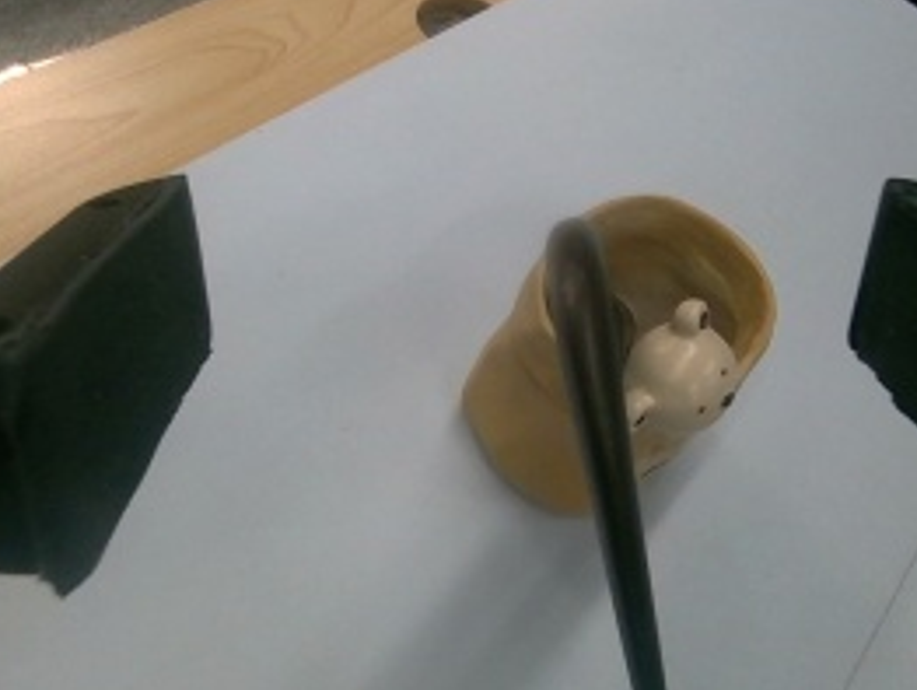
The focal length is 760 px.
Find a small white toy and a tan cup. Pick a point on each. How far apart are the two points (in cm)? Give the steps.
Small white toy: pixel (680, 380), depth ≈ 17.7 cm
Tan cup: pixel (677, 257), depth ≈ 24.7 cm
Gap across the image ≈ 3.6 cm
Depth gap = 24.7 - 17.7 = 7.0 cm
Total distance = √(gap across the image² + depth gap²) = √(3.6² + 7.0²) = 7.9 cm
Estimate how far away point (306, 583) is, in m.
0.230
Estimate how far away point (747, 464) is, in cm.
28.2
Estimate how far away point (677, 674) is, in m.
0.238
